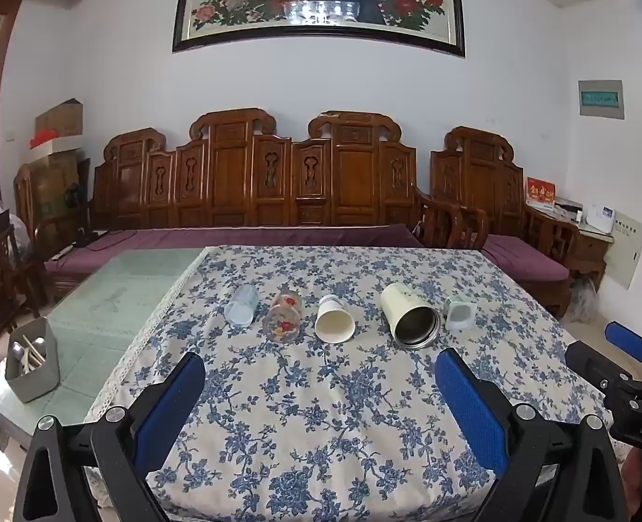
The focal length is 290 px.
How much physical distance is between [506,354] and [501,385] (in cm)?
9.5

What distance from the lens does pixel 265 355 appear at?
0.471 meters

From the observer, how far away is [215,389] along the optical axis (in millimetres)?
388

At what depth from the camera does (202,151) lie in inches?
58.44

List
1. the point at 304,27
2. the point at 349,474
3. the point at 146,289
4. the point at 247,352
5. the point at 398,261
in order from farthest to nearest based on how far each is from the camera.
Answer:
the point at 304,27
the point at 398,261
the point at 146,289
the point at 247,352
the point at 349,474

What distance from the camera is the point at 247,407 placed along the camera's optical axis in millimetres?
360

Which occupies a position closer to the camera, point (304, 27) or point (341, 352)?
point (341, 352)

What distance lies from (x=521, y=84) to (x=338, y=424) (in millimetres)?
2225

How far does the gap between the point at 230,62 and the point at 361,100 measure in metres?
0.814

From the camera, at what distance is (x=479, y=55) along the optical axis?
50.63 inches

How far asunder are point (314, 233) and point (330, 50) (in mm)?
1092

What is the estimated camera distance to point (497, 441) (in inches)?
2.28

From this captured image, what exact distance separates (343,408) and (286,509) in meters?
0.171

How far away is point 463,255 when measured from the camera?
92.5 cm

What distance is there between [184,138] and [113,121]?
0.633m

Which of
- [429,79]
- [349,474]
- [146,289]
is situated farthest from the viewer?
[429,79]

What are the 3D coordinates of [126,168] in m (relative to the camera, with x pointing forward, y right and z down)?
(1.483, -1.266, -0.618)

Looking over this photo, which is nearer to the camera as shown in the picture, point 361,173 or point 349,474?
point 349,474

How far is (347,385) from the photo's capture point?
0.411 m

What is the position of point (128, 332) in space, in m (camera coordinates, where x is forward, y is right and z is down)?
(0.495, -0.409, 0.147)

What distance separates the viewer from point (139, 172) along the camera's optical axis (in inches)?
58.80

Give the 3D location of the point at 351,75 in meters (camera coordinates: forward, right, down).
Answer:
(1.392, 0.173, -1.067)

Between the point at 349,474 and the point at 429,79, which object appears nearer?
the point at 349,474
